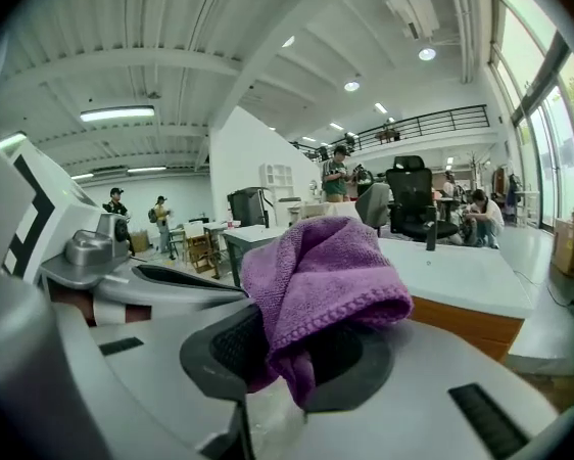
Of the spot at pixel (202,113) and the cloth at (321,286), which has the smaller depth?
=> the cloth at (321,286)
